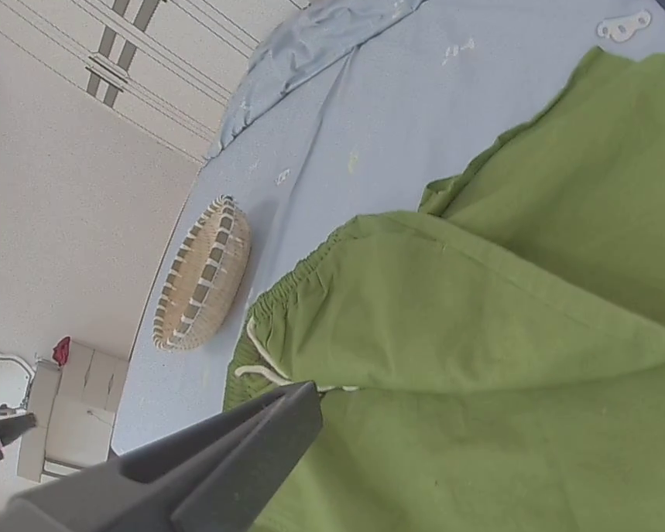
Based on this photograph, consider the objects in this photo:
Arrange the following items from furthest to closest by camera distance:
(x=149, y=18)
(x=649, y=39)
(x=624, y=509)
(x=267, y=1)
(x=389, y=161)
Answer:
(x=149, y=18) > (x=267, y=1) > (x=389, y=161) > (x=649, y=39) > (x=624, y=509)

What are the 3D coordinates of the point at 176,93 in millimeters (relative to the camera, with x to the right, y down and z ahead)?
(-833, -817, 1983)

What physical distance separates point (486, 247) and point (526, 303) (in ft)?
0.182

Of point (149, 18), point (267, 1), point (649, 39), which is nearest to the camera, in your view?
point (649, 39)

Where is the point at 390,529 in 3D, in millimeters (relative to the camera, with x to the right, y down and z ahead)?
(27, 190, 272)

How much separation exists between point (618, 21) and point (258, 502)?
1.307 feet

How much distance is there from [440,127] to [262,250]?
1.204 ft

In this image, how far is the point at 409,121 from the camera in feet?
1.503

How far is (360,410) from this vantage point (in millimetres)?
341

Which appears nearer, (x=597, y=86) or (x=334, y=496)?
(x=597, y=86)

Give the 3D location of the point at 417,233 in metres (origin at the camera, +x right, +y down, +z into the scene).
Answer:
(0.066, -0.025, 0.317)

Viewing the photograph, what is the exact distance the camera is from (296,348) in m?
0.373

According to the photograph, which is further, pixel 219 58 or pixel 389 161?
pixel 219 58

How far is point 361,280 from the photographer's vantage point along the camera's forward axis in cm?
34.7

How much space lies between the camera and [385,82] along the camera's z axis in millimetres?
556

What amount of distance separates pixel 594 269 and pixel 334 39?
0.778 meters

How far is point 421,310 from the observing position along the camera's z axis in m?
0.268

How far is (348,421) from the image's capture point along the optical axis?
347mm

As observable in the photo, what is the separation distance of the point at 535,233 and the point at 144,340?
3.874 ft

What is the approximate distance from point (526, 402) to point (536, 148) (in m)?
0.186

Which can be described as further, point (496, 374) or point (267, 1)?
point (267, 1)

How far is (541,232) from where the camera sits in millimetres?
241

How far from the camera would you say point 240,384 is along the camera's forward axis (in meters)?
0.452
